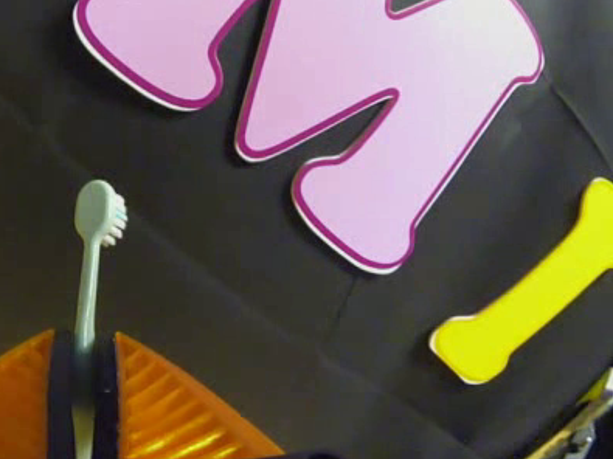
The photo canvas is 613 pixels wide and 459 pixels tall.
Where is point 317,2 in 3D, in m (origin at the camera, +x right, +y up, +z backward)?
(0.019, 0.181, -0.330)

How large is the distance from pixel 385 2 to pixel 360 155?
0.446ft

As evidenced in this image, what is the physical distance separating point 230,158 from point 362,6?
0.544ft

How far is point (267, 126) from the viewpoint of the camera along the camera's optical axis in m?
0.35

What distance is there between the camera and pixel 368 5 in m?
0.35

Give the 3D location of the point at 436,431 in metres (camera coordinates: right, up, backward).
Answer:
(0.203, -0.305, -0.602)

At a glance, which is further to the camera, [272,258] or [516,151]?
[516,151]

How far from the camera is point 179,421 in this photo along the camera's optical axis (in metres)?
0.10

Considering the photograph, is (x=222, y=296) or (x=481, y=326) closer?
(x=222, y=296)

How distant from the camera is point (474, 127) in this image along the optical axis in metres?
0.43

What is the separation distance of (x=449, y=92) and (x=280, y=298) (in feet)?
0.78

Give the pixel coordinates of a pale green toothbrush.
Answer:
[93, 264]

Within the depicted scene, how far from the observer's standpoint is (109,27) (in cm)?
28.2

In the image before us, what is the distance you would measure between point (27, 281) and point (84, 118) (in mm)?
162

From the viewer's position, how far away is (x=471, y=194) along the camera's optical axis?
45.7cm

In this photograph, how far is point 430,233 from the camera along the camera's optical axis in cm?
45.3

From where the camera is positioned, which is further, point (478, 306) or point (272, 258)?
point (478, 306)

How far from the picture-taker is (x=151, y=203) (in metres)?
0.35
